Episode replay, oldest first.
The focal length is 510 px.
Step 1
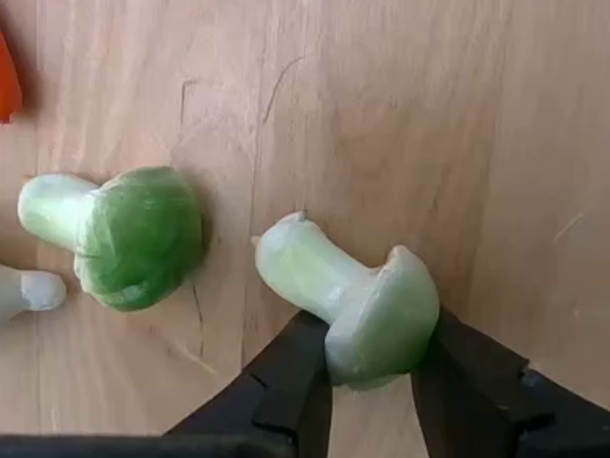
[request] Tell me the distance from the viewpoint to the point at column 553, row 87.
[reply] ~101mm
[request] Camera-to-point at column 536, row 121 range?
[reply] ~102mm
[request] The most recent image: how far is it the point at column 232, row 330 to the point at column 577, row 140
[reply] ~82mm
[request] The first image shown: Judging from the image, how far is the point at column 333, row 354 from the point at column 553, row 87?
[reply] ~68mm
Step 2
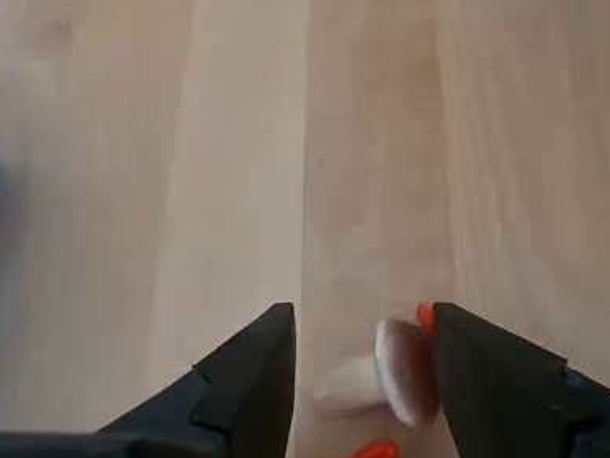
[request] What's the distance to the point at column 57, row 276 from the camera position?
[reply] ~168mm
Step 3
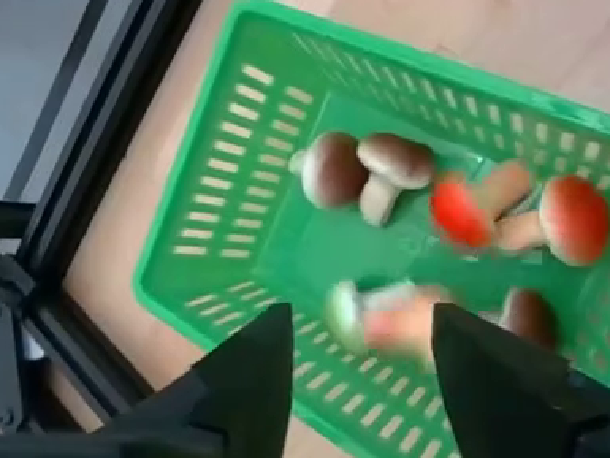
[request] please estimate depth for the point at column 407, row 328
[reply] ~175mm
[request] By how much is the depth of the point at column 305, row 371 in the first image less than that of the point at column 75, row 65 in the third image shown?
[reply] 1426mm
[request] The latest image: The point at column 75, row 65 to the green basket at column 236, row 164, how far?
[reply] ~1513mm
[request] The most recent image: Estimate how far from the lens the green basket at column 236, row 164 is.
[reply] ~198mm
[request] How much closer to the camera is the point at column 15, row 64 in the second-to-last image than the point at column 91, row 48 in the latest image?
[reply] 1267mm
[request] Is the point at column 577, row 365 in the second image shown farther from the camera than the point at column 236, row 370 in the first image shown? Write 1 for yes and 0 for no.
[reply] 1
